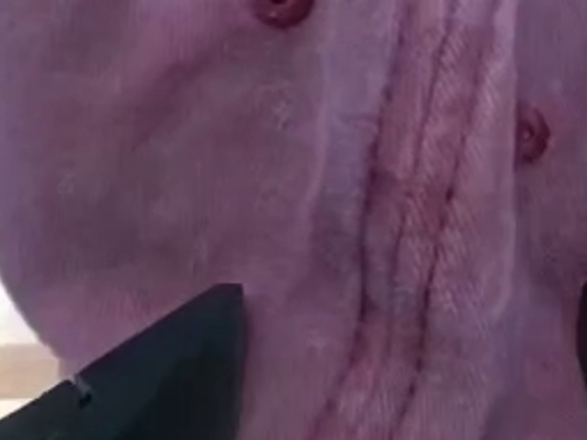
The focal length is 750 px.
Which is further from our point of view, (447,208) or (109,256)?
(109,256)

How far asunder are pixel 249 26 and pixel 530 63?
0.045 meters

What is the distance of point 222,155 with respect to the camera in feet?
0.408

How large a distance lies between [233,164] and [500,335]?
2.01 inches

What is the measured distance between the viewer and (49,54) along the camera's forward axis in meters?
0.127

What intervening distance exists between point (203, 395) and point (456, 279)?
1.81 inches

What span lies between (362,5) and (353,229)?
0.034 meters

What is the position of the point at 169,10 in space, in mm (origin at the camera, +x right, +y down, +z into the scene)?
(-20, -34, 121)

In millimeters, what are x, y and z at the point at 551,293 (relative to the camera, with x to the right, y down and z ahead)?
(42, 12, 117)

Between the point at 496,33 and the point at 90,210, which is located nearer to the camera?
the point at 496,33

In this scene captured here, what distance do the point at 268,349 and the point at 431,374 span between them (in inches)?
1.06

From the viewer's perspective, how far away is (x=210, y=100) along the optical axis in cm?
12.3

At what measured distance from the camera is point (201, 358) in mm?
84

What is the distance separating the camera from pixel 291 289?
123 mm

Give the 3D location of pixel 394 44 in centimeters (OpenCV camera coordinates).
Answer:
(1.5, -2.6, 10.9)

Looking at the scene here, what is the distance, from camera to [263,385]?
0.411ft

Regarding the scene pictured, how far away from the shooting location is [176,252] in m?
0.130

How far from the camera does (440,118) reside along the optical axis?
4.27 inches

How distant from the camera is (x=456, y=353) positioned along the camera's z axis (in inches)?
4.54

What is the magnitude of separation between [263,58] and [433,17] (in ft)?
0.094
